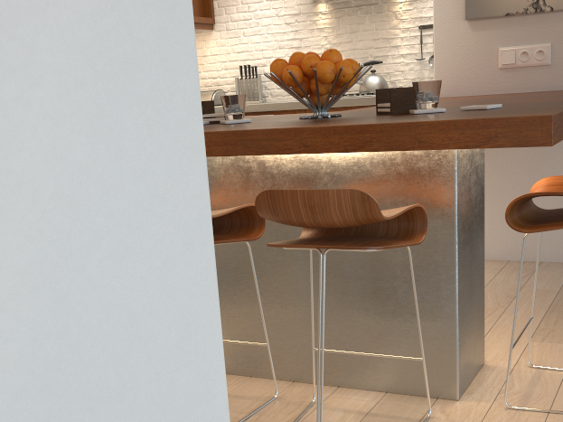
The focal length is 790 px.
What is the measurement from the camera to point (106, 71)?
714 millimetres

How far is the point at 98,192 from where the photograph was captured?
702mm

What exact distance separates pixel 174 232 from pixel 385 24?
6.90 m

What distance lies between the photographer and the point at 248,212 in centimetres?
256

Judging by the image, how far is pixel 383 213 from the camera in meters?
2.20

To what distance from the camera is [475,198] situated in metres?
2.65

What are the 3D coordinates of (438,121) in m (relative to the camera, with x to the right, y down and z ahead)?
(0.39, -0.22, 2.01)

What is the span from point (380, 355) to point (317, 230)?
44cm

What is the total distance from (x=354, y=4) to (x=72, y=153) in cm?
713

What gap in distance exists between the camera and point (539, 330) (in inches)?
126

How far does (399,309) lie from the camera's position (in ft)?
8.42

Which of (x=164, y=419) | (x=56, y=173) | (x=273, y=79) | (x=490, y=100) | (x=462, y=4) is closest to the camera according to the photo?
(x=56, y=173)

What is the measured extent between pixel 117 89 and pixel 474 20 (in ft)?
12.9

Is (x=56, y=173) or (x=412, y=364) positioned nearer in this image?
(x=56, y=173)

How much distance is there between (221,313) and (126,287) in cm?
217

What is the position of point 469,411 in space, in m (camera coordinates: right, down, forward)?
(0.59, 0.63, 2.44)

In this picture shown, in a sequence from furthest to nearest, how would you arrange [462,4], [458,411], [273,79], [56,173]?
[462,4]
[273,79]
[458,411]
[56,173]

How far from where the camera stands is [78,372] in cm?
67

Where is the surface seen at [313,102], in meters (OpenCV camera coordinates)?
(0.11, -0.36, 2.73)

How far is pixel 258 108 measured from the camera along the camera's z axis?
7.42 metres

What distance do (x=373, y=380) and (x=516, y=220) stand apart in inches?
28.4

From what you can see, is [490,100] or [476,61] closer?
[490,100]

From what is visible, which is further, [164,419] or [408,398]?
[408,398]
